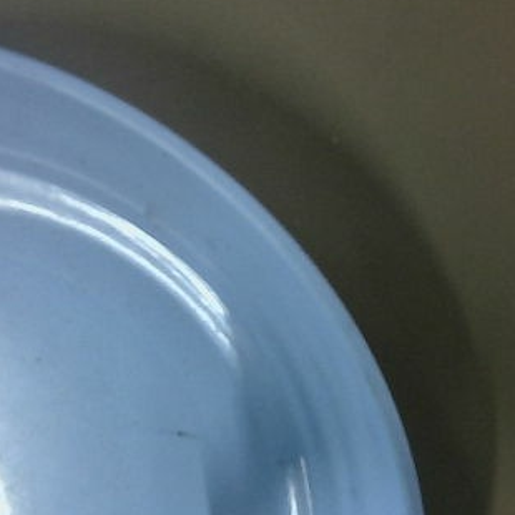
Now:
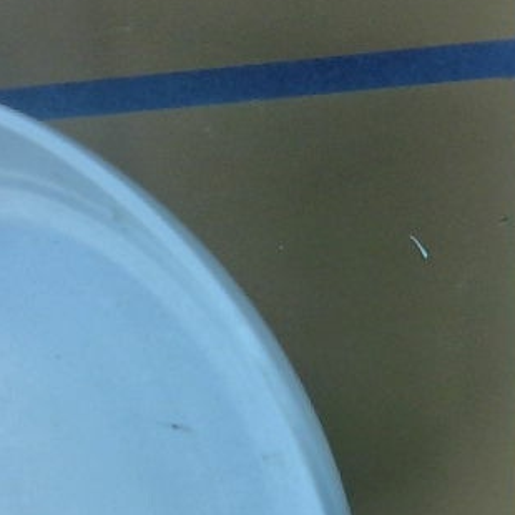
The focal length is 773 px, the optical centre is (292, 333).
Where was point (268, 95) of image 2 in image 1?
out of view
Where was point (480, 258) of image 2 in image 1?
out of view
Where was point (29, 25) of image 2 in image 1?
out of view
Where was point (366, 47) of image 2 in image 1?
out of view
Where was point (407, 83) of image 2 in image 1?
out of view
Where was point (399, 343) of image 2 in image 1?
out of view
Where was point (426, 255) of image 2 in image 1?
out of view
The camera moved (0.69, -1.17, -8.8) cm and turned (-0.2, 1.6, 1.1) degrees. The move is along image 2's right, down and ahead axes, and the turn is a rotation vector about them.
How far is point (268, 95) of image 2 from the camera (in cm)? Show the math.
Same point in image 1: out of view, so can't triangulate
Depth by eye ≈ 22.5 cm
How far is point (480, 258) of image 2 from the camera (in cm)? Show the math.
Same point in image 1: out of view, so can't triangulate
Depth by eye ≈ 23.4 cm
